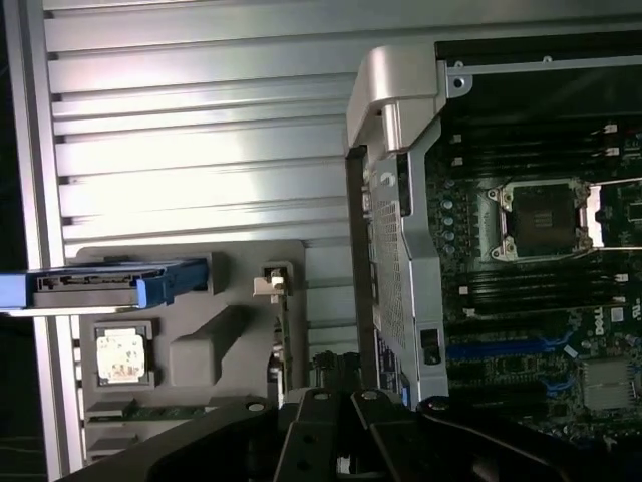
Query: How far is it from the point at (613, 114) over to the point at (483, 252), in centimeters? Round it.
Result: 17cm
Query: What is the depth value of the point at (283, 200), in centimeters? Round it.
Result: 39cm
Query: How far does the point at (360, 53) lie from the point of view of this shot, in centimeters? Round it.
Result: 38cm
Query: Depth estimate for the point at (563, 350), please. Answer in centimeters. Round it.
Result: 37cm
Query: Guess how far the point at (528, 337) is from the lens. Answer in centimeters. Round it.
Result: 37cm
